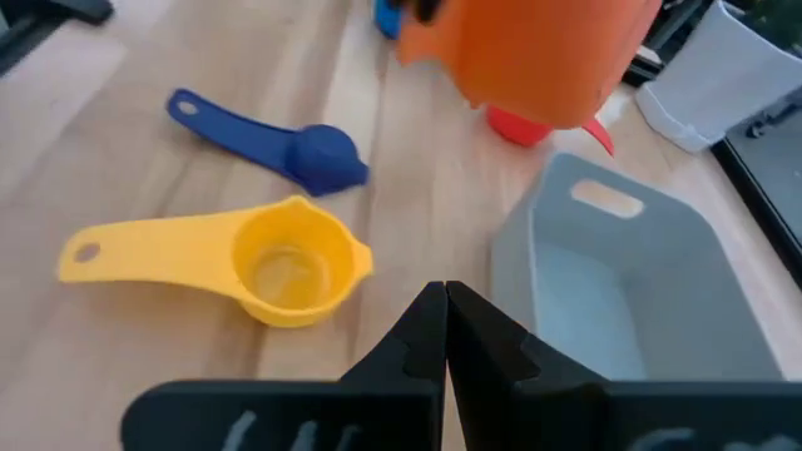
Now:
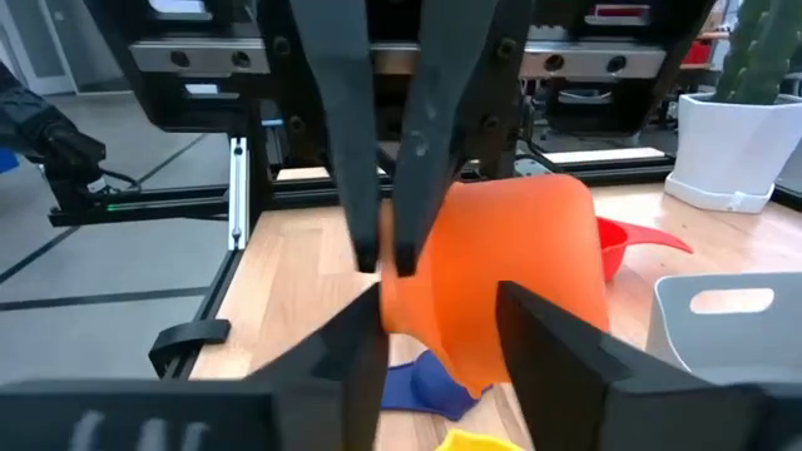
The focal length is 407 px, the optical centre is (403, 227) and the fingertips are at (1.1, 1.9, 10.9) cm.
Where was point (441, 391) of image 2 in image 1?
[310, 165]
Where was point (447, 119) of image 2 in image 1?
out of view
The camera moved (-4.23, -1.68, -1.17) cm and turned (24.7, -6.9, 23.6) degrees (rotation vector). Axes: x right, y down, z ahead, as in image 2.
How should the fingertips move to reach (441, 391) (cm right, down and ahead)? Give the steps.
Same point in image 1: (310, 165)
Lens distortion: small
Without the rotation = (310, 165) rotated by (-24.7, 6.9, -23.6) degrees = (376, 373)
Parallax in x = 376 - 441 = -65 px
Pixels from centre = 376 - 403 = -27 px
Depth = (focal length * move right - pixels from centre * move ahead) / parallax = (407 * (-4.23) - (-27) * (-1.17)) / (-65) = (-1721.61 - 31.59) / (-65) = -1753.2 / (-65) = 27.0 cm
Right of the camera = (x - centre x) * depth / focal length = (441 - 403) * 27.0 / 407 = 2.5 cm
Down from the camera = (y - centre y) * depth / focal length = (391 - 227) * 27.0 / 407 = 10.9 cm
Offset = (right, down, depth) - fingertips = (2.5, 10.9, 27.0) - (1.1, 1.9, 10.9) = (1.4, 9.0, 16.1) cm
Between the fingers? no
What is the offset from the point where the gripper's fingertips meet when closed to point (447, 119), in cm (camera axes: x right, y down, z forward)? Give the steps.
Same point in image 1: out of view, so can't triangulate
Estimated depth ≈ 9.4 cm
Right of the camera = (x - centre x) * depth / focal length = (447 - 403) * 9.4 / 407 = 1.0 cm
Down from the camera = (y - centre y) * depth / focal length = (119 - 227) * 9.4 / 407 = -2.5 cm
Offset = (right, down, depth) - fingertips = (1.0, -2.5, 9.4) - (1.1, 1.9, 10.9) = (-0.1, -4.4, -1.5) cm
Between the fingers? no
